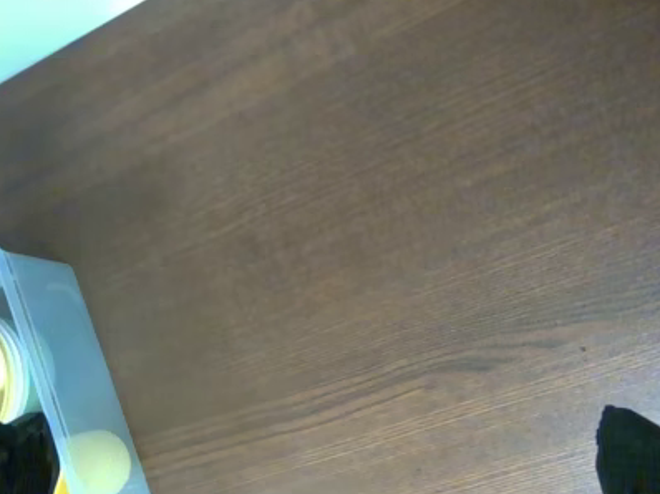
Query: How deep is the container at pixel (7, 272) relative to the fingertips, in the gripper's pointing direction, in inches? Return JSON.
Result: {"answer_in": 11.5}
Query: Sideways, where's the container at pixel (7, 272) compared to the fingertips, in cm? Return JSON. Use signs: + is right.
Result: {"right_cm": -23.7}
